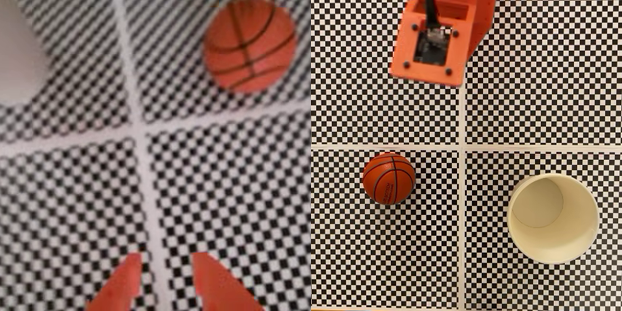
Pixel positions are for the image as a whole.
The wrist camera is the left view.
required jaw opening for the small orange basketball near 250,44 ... 0.054 meters.
